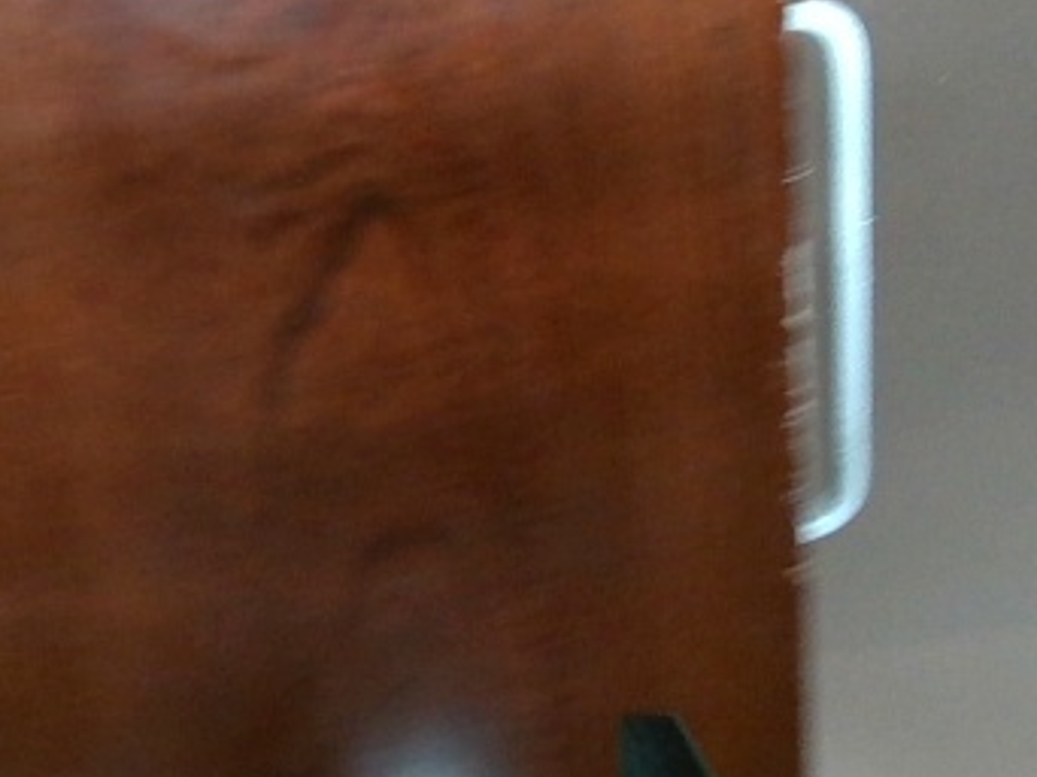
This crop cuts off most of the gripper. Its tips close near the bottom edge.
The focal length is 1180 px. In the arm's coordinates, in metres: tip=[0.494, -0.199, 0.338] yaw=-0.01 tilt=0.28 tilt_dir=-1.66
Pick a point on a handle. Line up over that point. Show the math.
Handle: at (820, 22)
Spot straight below the gripper: (318, 367)
Gap right in the picture ≈ 0.191 m
Gap up in the picture ≈ 0.055 m
Picture right, in the arm's axes = (cos(yaw), sin(yaw)) = (cos(-0.01), sin(-0.01)) = (1.000, -0.010)
Picture up, in the arm's axes = (-sin(yaw), cos(yaw)) = (0.010, 1.000)
Move = gap right * picture right + gap up * picture up = 0.191 * (1.000, -0.010) + 0.055 * (0.010, 1.000) = (0.192, 0.053) m
Goal = tip + move = (0.494, -0.199) + (0.192, 0.053) = (0.686, -0.146) m
Distance to move = sqrt(0.192^2 + 0.053^2) = 0.199 m
Lined up already (within 0.02 m)? 0.199 >= 0.02, so no
